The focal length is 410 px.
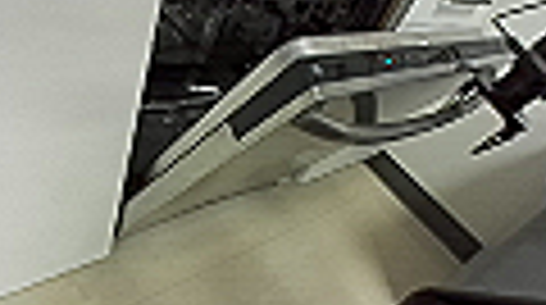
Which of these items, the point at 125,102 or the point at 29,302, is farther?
the point at 29,302

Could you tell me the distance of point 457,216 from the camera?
147.3cm

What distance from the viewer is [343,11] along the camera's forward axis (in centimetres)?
94.3

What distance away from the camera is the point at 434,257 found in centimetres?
146.1

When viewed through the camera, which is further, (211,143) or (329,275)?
(329,275)

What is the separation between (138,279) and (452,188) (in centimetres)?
108.4

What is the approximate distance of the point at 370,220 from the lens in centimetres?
148.2

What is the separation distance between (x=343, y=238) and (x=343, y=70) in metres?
0.929

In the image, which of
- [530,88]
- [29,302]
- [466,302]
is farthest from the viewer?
[29,302]

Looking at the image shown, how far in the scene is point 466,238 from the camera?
1.451 meters

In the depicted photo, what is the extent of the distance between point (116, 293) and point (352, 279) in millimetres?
678

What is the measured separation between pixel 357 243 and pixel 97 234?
85.5 cm

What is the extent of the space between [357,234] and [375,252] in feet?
0.278

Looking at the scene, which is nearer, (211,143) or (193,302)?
(211,143)

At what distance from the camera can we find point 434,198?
1514 mm

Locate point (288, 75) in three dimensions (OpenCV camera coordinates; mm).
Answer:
(20, -95, 509)

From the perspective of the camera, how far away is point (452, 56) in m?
0.724

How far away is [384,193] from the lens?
5.352 feet

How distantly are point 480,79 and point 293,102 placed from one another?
33.2cm

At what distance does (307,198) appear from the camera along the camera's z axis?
1443 millimetres

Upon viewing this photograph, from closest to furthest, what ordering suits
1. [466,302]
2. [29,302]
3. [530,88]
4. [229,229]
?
[466,302] < [530,88] < [29,302] < [229,229]

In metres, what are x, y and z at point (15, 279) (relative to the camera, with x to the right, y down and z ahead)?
(-0.470, 0.234, 0.759)

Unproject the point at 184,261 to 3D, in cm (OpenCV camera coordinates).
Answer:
(-23.5, 29.1, 109.5)
